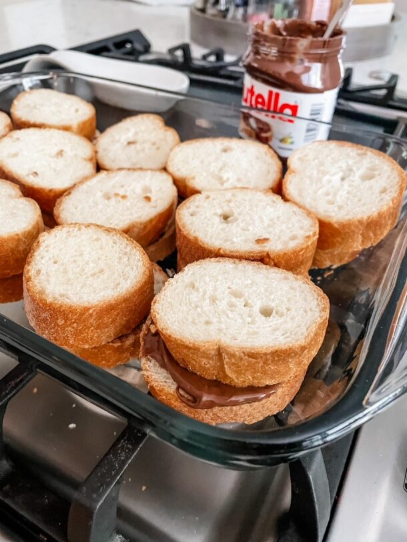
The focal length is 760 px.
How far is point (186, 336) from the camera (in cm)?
40.1
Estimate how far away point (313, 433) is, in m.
0.339
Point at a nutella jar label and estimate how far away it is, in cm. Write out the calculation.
Pixel: (281, 123)
Endpoints: (243, 113), (330, 121)
Size in pixels = sqrt((330 - 243)^2 + (121 - 113)^2) = 87 px
Actual size: about 6.7 cm
Distance = focal length * actual size / size in pixels = 760 * 6.7 / 87 = 58.5 cm
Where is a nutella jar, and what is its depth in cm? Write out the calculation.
Pixel: (290, 83)
Endpoints: (279, 155), (301, 21)
Size in pixels = sqrt((301 - 279)^2 + (155 - 21)^2) = 136 px
Actual size: about 10.2 cm
Distance = focal length * actual size / size in pixels = 760 * 10.2 / 136 = 57.0 cm
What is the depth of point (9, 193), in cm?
52.3
